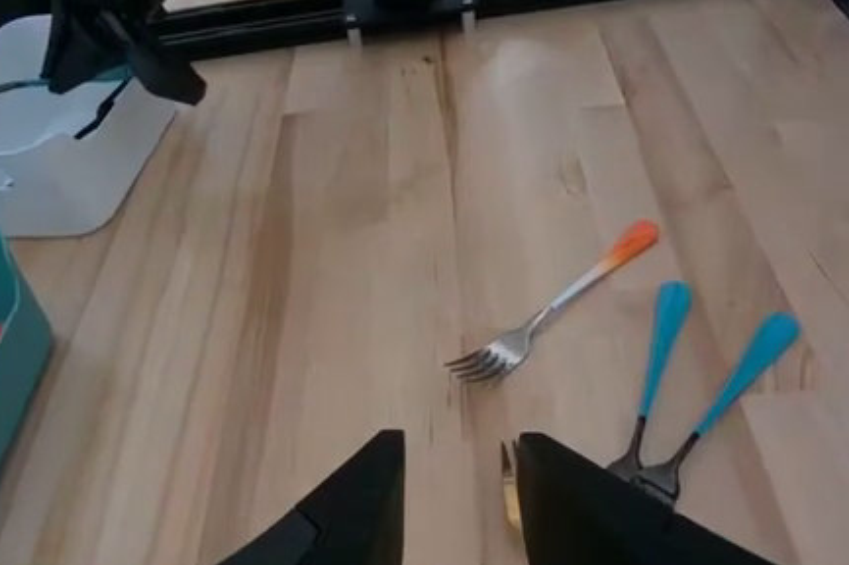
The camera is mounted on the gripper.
Exchanging the orange-handled fork at (485,363) with the blue-handled fork at (783,324), does the orange-handled fork at (485,363) travel toward the image's left or right side?
right
If the robot grabbed the orange-handled fork at (485,363) when it meant to grab the blue-handled fork at (783,324), did it err to the left or right?
left
